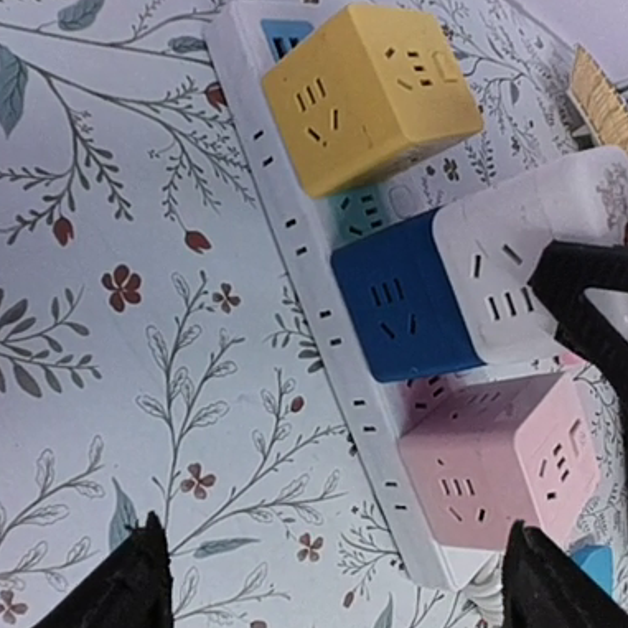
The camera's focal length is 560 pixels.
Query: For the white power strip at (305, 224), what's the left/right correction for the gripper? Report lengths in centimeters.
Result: left 1.4
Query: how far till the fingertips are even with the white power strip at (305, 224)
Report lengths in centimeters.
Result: 15.8
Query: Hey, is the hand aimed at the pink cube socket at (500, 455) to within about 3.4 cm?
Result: No
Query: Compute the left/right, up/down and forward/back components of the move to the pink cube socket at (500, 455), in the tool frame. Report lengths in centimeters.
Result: right 5.9 / down 5.5 / forward 8.3
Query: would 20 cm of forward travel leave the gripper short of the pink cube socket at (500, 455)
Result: No
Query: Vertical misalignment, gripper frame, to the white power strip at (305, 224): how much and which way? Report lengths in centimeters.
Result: up 0.5
